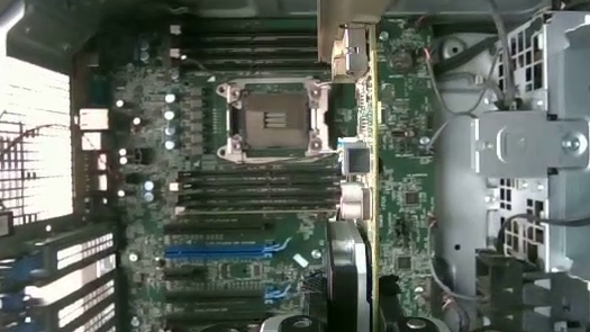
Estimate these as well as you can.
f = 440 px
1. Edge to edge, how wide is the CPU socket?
0.087 metres
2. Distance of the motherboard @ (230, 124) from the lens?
0.394 metres
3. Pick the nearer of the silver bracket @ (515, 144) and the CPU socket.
the silver bracket
